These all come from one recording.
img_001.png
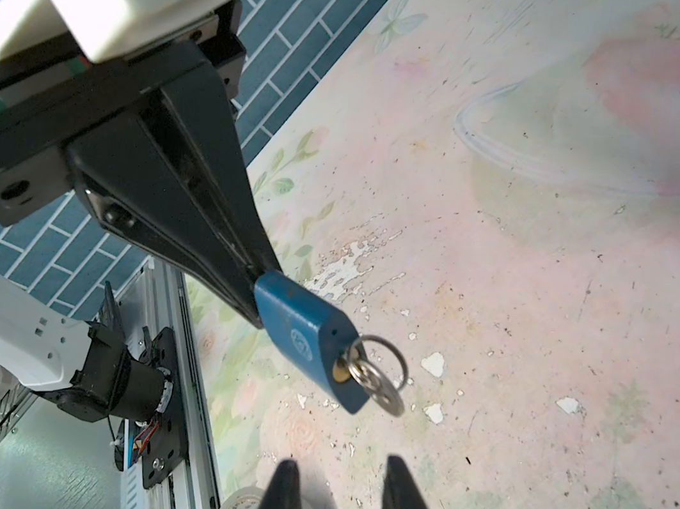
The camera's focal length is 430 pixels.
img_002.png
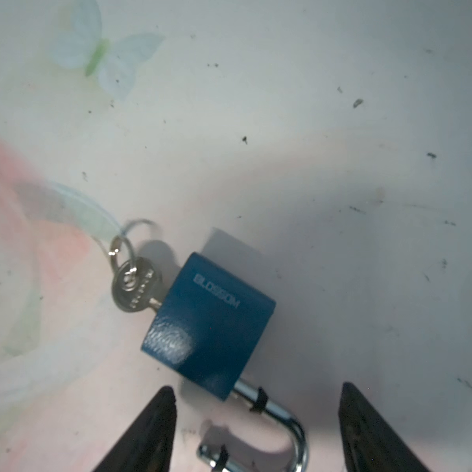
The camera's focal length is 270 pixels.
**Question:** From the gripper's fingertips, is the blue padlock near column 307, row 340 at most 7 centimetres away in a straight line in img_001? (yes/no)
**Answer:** Yes.

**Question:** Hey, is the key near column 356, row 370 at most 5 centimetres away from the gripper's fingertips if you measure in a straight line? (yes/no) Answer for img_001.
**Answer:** Yes.

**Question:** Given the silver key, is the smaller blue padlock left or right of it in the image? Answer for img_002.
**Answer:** Right.

